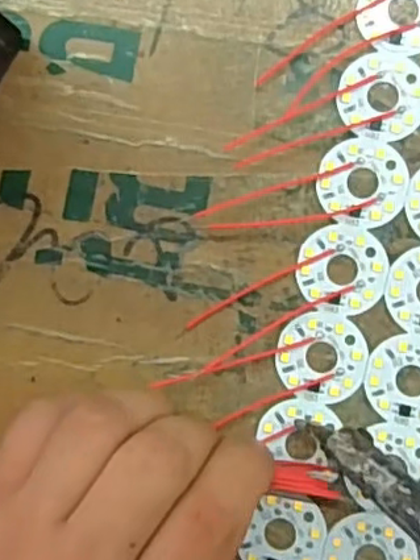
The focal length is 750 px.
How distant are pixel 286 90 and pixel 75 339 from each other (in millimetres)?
116

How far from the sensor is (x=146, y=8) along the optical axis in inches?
10.50

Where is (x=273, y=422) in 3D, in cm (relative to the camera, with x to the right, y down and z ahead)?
(2.2, 4.8, 26.5)

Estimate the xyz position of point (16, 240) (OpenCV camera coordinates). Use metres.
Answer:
(-0.071, -0.015, 0.274)

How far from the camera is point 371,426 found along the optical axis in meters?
0.261

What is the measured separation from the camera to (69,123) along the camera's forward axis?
0.269 m

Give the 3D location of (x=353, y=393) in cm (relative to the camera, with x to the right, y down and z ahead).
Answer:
(4.9, 3.8, 26.1)

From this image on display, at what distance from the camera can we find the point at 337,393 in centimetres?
26.2

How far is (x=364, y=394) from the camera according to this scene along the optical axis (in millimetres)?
262

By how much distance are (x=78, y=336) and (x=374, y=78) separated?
0.139 meters

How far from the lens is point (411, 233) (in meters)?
0.258

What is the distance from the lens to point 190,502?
21.7 centimetres

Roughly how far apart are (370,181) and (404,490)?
0.332 ft

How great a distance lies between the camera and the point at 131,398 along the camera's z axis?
0.238 metres

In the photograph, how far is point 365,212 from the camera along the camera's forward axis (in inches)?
10.20

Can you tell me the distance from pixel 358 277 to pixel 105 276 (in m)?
0.089

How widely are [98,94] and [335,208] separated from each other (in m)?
0.095

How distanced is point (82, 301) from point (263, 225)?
0.071 meters
